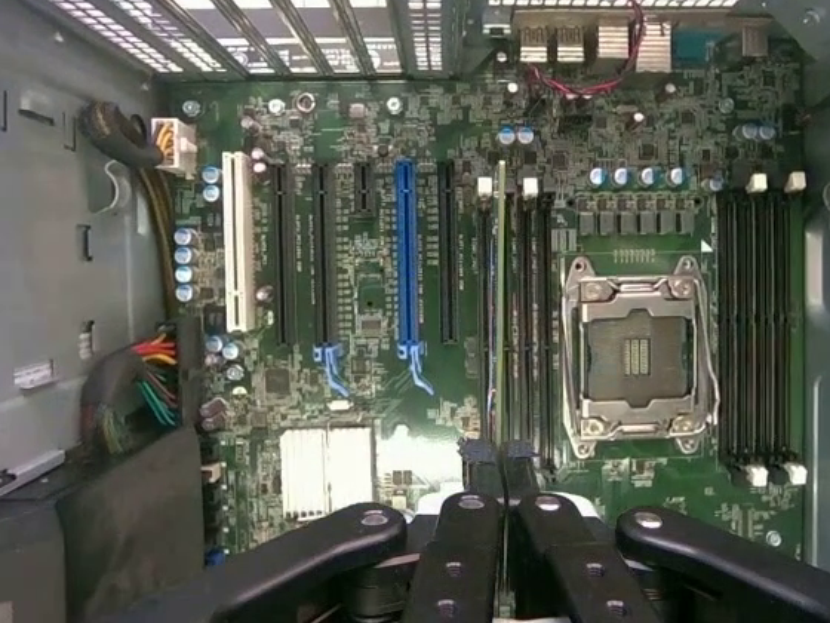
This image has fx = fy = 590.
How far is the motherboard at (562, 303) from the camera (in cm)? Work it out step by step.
Physical size ≈ 31.7 cm
Endpoints: (182, 311), (800, 299)
Apparent size = sqrt((800 - 182)^2 + (311 - 299)^2) = 618 px
Distance from the camera = focal length * physical size / apparent size = 590 * 31.7 / 618 = 30.3 cm
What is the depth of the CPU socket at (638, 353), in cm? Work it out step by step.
Physical size ≈ 8.3 cm
Endpoints: (635, 276), (642, 438)
Apparent size = sqrt((642 - 635)^2 + (438 - 276)^2) = 162 px
Distance from the camera = focal length * physical size / apparent size = 590 * 8.3 / 162 = 30.2 cm
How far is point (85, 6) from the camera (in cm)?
20.3
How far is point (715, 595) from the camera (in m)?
0.090
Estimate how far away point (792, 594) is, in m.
0.079
